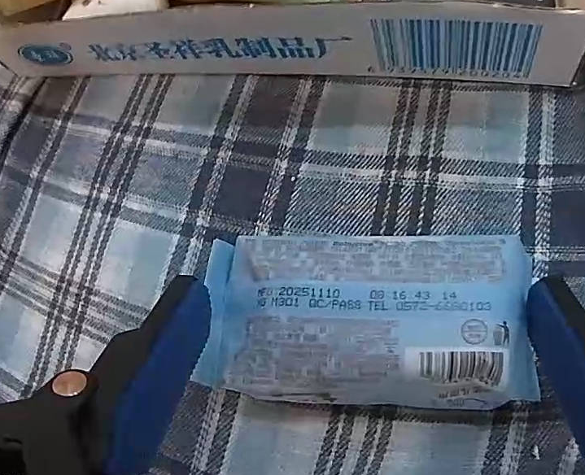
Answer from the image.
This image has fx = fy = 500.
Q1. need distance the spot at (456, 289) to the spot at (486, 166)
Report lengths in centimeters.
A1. About 5.0 cm, straight-line.

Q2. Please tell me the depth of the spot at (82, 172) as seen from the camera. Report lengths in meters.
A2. Maybe 0.180 m.

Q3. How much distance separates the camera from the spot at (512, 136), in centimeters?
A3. 14.2 cm, roughly.

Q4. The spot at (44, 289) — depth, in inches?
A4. Estimated at 6.6 in.

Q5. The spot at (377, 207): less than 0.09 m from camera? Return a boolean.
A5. False

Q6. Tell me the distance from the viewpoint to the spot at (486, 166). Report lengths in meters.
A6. The camera is 0.142 m from the spot at (486, 166).

